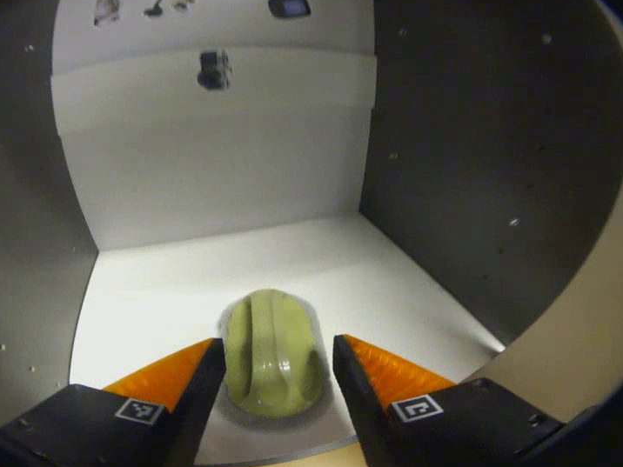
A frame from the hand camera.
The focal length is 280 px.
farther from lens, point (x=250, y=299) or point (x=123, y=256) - point (x=123, y=256)
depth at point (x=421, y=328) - 21.7 cm
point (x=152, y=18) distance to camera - 15.5 cm
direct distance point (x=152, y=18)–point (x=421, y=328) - 41.1 cm
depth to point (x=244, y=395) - 13.2 cm
